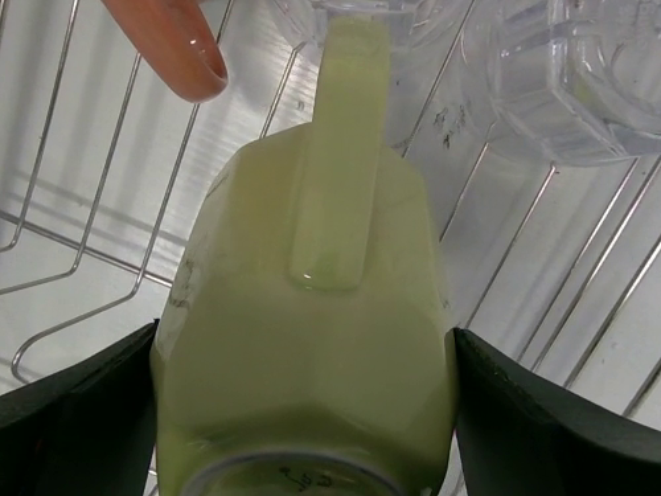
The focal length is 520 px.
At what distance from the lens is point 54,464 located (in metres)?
0.09

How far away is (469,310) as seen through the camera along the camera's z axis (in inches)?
10.51

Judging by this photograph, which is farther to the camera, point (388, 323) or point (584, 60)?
point (584, 60)

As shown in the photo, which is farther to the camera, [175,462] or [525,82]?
[525,82]

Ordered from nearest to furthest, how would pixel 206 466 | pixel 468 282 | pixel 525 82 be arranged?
pixel 206 466, pixel 525 82, pixel 468 282

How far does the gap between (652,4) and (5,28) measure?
0.26m

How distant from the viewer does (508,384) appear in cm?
10.0

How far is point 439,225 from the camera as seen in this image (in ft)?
0.84

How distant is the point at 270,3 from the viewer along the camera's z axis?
0.24 m

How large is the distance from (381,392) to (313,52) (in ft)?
0.59

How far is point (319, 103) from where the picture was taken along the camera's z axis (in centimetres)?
11.0

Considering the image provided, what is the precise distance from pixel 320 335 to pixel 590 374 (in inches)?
8.95

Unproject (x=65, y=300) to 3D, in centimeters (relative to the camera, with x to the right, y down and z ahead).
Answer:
(-14.5, 2.9, 28.0)

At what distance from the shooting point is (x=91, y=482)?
9.8 cm

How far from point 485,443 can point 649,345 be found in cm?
20.6

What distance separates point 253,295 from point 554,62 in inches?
3.85

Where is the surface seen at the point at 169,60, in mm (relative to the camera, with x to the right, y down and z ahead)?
(-47, -55, 155)

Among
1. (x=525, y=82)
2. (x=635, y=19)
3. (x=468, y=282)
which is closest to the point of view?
(x=635, y=19)

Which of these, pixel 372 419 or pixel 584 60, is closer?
pixel 372 419

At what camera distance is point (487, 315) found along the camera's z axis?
0.27 metres

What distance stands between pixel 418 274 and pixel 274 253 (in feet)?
0.11

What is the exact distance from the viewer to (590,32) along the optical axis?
0.426 ft

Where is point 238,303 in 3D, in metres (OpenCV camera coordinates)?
(-0.019, 0.011, 0.105)
